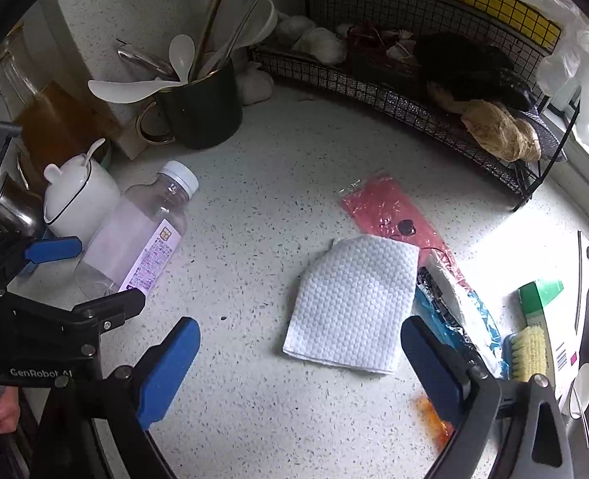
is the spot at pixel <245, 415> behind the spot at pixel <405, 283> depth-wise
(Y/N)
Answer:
N.
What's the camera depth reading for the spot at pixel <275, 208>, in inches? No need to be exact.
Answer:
8 in.
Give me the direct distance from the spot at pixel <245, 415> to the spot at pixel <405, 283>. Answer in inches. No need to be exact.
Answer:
6 in.
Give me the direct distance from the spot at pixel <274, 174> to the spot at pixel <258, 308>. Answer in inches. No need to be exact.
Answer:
5 in.
